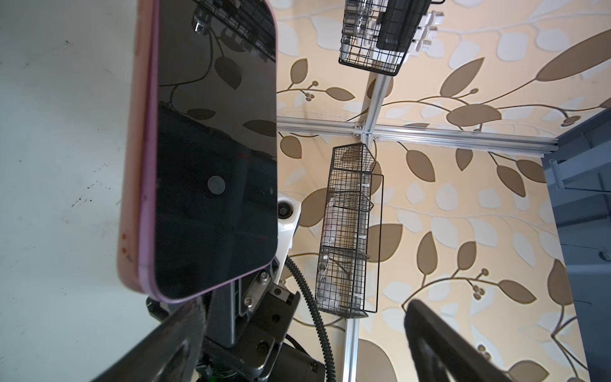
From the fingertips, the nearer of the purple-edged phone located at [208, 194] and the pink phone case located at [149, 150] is the purple-edged phone.
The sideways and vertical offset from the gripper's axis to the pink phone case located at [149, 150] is 52 mm to the left and 67 mm up.
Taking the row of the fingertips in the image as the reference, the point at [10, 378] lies below it.
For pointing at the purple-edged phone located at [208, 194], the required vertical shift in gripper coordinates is up.
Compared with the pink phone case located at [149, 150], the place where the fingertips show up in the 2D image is lower.
